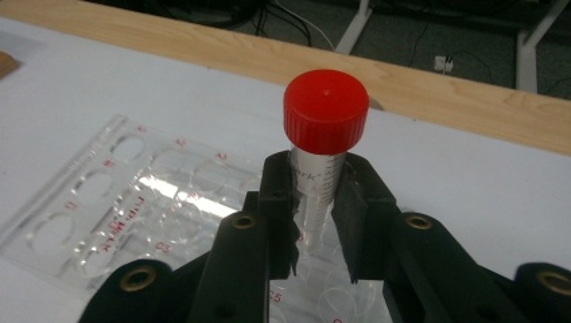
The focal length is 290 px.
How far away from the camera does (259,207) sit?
0.074 meters

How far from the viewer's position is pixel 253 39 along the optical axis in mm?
359

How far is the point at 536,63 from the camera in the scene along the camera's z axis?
1255 millimetres

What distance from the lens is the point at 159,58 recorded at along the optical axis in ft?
1.008

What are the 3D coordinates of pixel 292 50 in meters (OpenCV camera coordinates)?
(0.009, -0.130, 0.345)

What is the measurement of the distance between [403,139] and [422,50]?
1317 millimetres

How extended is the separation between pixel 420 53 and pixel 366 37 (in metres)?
0.262

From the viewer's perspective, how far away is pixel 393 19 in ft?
4.910

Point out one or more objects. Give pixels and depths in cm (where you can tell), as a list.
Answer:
- red cap (326, 112): 5.9 cm
- clear plastic rack (135, 202)

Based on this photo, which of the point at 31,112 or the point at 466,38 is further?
the point at 466,38

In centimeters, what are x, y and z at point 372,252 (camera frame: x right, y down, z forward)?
(2.3, 2.4, 7.6)

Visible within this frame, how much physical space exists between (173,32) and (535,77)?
1395 mm

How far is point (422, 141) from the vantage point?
0.233 metres

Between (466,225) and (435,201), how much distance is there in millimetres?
24

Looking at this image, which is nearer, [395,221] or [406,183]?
[395,221]

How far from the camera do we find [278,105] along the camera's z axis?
0.855 ft

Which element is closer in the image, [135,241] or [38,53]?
[135,241]

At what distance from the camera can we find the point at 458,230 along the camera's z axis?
0.190 metres
